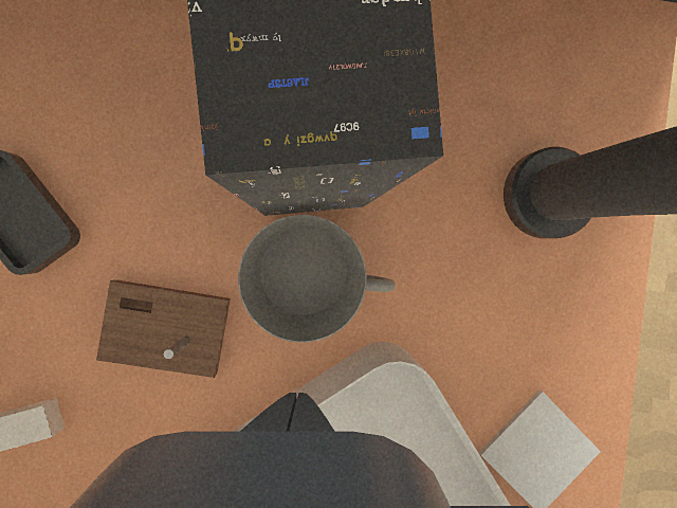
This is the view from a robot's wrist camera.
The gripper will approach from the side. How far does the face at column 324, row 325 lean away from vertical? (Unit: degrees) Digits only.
4

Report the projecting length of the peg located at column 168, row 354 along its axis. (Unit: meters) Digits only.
0.049

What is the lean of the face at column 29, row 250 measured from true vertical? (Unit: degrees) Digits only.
90

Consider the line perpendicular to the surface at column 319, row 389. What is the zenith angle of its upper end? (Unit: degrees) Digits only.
90

